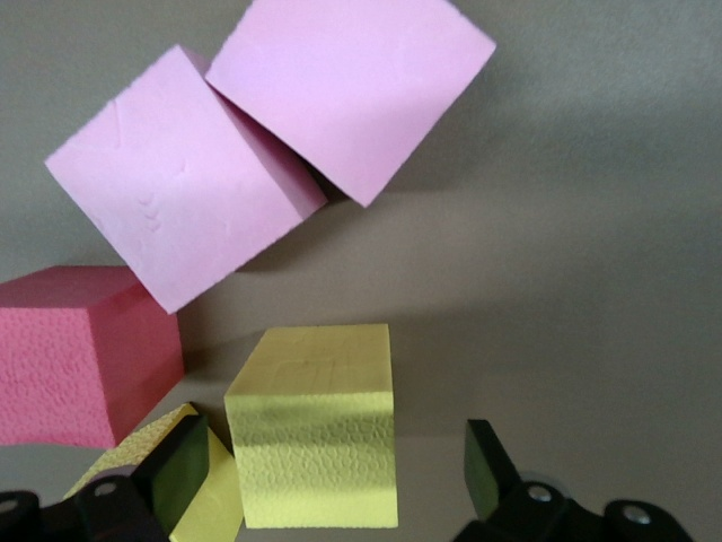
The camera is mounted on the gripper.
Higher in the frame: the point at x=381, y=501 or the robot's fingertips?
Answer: the robot's fingertips
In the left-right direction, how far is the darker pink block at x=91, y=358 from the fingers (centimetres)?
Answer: left: 9.0 centimetres
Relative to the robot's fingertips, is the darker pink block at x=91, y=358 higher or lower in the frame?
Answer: higher
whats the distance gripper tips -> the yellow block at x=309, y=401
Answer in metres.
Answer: 0.023 metres
